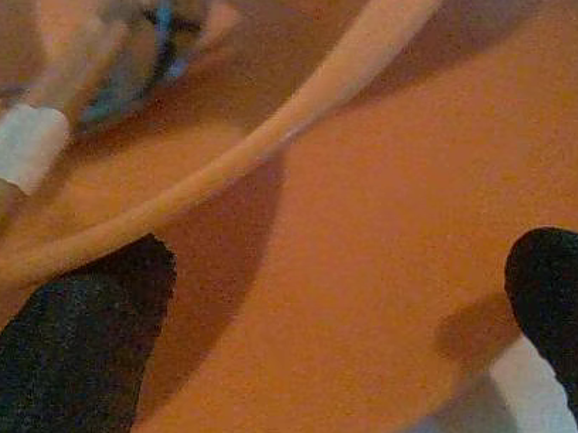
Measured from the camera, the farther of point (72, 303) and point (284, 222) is point (284, 222).
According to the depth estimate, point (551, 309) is 8.8 centimetres from the camera.
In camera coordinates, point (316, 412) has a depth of 10.1 centimetres.
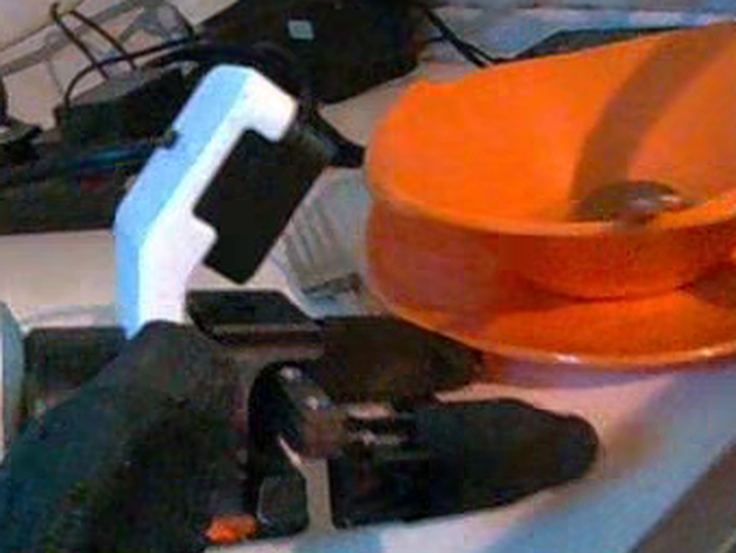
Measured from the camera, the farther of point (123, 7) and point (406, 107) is point (123, 7).
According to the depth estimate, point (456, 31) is 64.3 centimetres from the camera.
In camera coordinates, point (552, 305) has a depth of 31.2 centimetres.
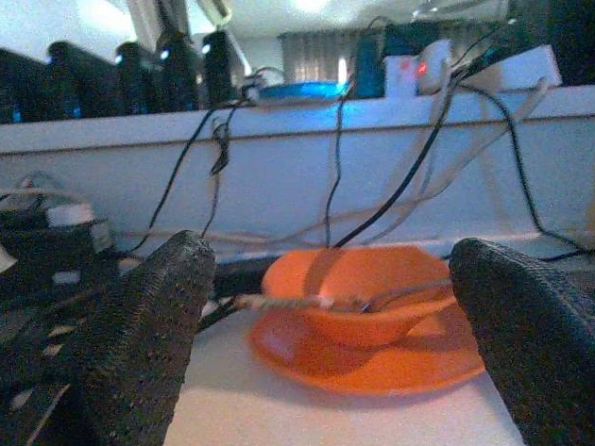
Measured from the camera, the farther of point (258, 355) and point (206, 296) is point (258, 355).
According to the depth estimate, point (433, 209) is 53.8 centimetres from the camera.
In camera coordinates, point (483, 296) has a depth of 8.5 centimetres.
